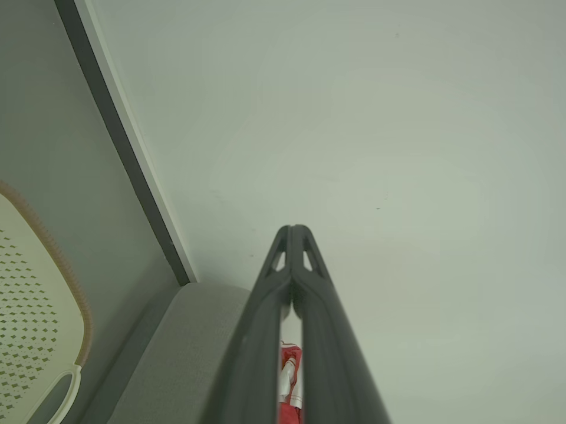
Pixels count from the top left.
* **deeper of the surface at (66, 289) and the surface at (73, 33):** the surface at (73, 33)
* **the surface at (399, 221) vs the surface at (45, 98) nearer:** the surface at (45, 98)
* **the surface at (302, 183) depth:** 67.2 cm
* **camera-nearest of the surface at (527, 336) and the surface at (488, 51):** the surface at (488, 51)
* **the surface at (45, 98) to the surface at (302, 183) dist:** 51.9 cm
